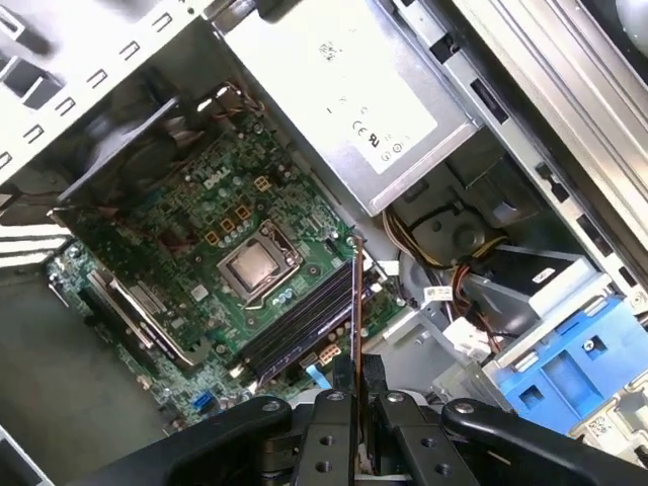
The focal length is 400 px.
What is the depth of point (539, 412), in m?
0.217
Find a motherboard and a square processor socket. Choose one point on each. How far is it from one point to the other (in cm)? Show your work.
Motherboard: pixel (224, 272), depth: about 36.6 cm
Square processor socket: pixel (266, 258), depth: about 36.5 cm
Offset across the image: about 4.1 cm
Depth offset = 36.6 - 36.5 = 0.1 cm
Total distance = sqrt(offset across the image^2 + depth offset^2) = sqrt(4.1^2 + 0.1^2) = 4.1 cm
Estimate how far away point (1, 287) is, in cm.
32.4
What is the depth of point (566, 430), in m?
0.218
